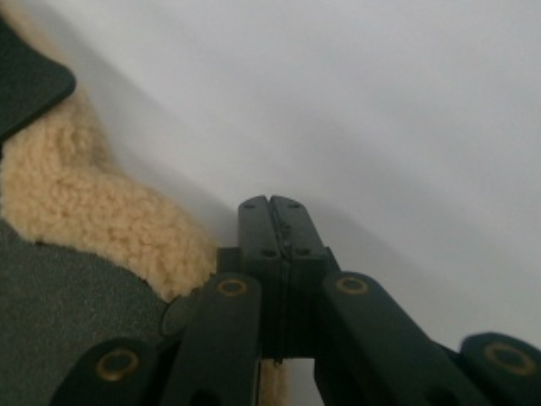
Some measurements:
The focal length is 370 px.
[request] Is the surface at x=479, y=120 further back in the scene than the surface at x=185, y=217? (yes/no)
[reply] Yes.
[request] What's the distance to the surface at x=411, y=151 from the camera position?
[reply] Relative to the camera, the surface at x=411, y=151 sits at a depth of 14 cm.
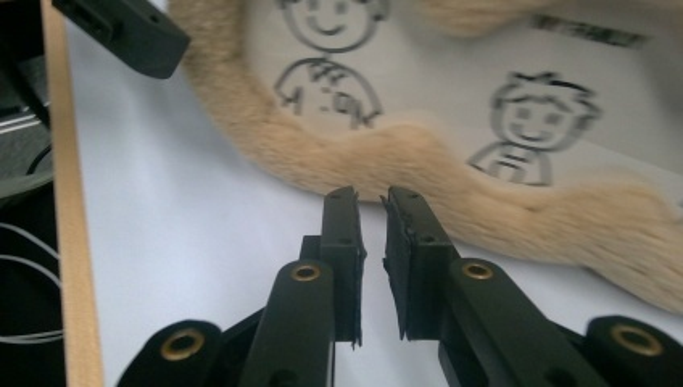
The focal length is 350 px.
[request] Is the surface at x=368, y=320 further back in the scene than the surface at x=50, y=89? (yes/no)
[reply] No.
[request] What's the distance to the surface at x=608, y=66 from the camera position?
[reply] Relative to the camera, the surface at x=608, y=66 sits at a depth of 12 cm.
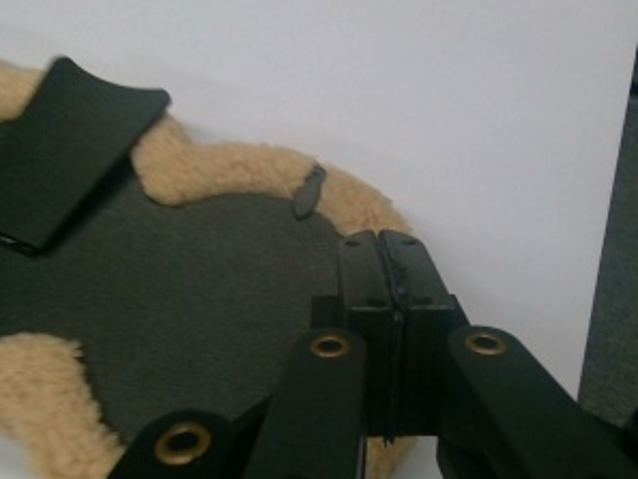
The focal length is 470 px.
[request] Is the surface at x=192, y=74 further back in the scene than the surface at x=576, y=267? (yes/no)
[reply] Yes.
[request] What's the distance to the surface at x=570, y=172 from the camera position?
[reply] Relative to the camera, the surface at x=570, y=172 sits at a depth of 21 cm.
